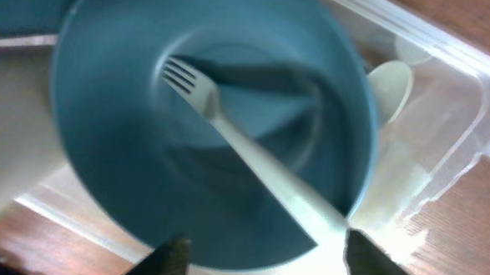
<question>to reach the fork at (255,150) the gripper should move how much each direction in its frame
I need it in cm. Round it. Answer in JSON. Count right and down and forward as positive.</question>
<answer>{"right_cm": 0, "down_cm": 0, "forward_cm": 7}</answer>
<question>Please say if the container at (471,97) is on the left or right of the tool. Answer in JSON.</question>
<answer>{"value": "right"}</answer>
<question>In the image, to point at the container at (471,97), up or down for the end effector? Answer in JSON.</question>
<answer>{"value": "up"}</answer>
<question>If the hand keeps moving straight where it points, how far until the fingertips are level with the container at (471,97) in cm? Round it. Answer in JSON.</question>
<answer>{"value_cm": 11}</answer>
